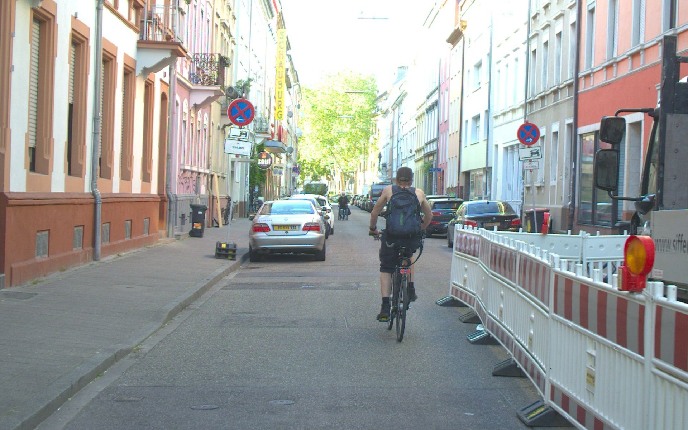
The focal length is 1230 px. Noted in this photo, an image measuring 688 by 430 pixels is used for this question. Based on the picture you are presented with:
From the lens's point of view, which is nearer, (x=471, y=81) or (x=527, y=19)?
(x=527, y=19)

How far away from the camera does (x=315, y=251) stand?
27.8 m

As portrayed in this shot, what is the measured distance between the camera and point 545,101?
152 ft

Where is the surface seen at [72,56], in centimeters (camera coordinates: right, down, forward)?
(-414, -235, 1885)

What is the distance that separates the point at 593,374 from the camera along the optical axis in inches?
285

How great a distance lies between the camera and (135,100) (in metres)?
26.0

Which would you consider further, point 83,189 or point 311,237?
point 311,237

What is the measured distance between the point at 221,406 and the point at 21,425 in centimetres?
160

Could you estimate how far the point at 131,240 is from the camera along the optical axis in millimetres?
24581

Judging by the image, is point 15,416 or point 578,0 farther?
point 578,0

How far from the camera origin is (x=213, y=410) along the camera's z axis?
8.61m

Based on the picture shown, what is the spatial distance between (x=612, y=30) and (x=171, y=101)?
13.3m

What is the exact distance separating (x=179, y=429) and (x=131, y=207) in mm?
17058

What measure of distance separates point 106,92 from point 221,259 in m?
4.83

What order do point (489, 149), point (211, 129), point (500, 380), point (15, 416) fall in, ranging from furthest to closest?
point (489, 149), point (211, 129), point (500, 380), point (15, 416)

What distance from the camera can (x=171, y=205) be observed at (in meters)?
31.2

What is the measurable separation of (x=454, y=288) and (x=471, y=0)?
5890 cm

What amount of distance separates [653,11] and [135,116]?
13.7 m

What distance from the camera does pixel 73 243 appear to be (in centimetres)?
1920

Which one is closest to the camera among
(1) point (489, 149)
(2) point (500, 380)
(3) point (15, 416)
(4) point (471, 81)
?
(3) point (15, 416)

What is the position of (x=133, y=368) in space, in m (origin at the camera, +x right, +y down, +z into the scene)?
(-1.78, 1.34, 10.51)

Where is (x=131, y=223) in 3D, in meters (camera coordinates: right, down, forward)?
(-4.20, 0.26, 24.57)

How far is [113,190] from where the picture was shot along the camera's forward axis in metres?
22.9
